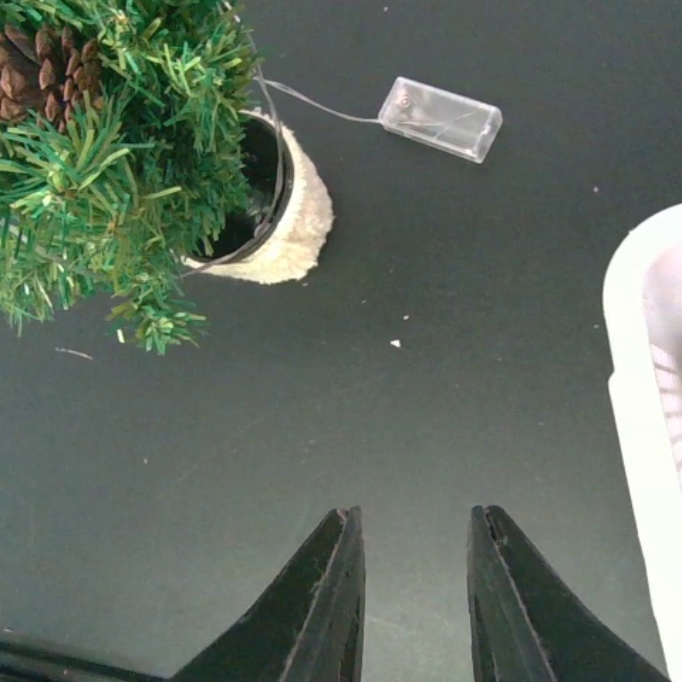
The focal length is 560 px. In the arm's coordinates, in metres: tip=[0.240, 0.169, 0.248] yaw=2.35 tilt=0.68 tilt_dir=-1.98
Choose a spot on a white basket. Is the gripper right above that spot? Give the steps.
White basket: at (632, 370)
Spot straight below the gripper: (534, 468)
Offset right in the picture ≈ 0.049 m
Offset up in the picture ≈ 0.043 m
Picture right, in the arm's axes = (cos(yaw), sin(yaw)) = (cos(2.35), sin(2.35)) = (-0.703, 0.711)
Picture up, in the arm's axes = (-sin(yaw), cos(yaw)) = (-0.711, -0.703)
Move = offset right × picture right + offset up × picture up = 0.049 × (-0.703, 0.711) + 0.043 × (-0.711, -0.703) = (-0.065, 0.005) m
New position = tip + move = (0.240, 0.169) + (-0.065, 0.005) = (0.175, 0.174) m
Distance to move = √((-0.065)² + 0.005²) = 0.065 m
Lined up (within 0.02 m)? 0.065 ≥ 0.02, so no
